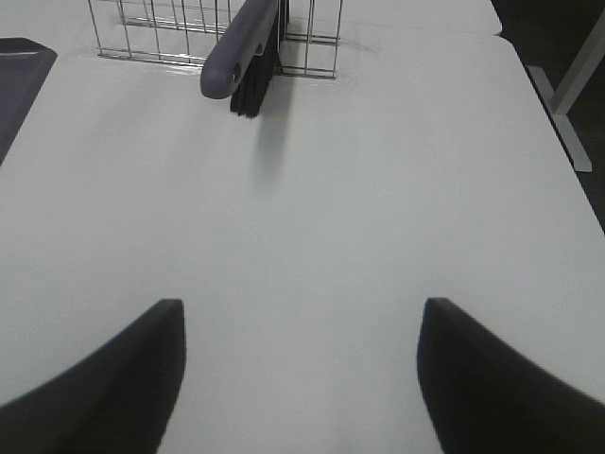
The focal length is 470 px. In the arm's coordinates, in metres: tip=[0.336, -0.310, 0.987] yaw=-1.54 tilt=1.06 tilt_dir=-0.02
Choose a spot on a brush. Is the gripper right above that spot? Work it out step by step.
Brush: at (248, 46)
Where the gripper would land: below the picture
Error right in the picture ~ -0.030 m
Error up in the picture ~ 0.302 m
Picture right, in the arm's axes = (cos(yaw), sin(yaw)) = (cos(-1.54), sin(-1.54)) = (0.031, -1.000)
Picture up, in the arm's axes = (-sin(yaw), cos(yaw)) = (1.000, 0.031)
Move = error right * picture right + error up * picture up = -0.030 * (0.031, -1.000) + 0.302 * (1.000, 0.031) = (0.301, 0.039) m
Target = tip + move = (0.336, -0.310) + (0.301, 0.039) = (0.637, -0.271) m
Distance to move = sqrt(0.301**2 + 0.039**2) = 0.304 m
Lined up (within 0.02 m)? 0.304 >= 0.02, so no
